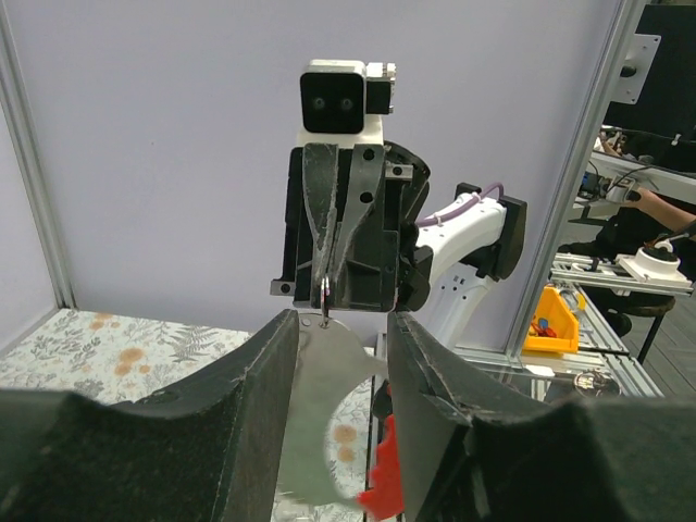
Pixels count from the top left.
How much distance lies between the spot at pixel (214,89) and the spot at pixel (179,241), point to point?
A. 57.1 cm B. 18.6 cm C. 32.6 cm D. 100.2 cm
C.
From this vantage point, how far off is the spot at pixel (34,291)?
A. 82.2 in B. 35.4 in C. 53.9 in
B.
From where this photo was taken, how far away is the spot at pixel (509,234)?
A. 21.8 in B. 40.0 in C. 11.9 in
A.
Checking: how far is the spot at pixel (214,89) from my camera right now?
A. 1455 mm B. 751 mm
B.
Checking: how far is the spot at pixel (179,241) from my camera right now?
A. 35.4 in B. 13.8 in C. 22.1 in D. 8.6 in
A.
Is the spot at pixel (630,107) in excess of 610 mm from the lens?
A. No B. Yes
B.
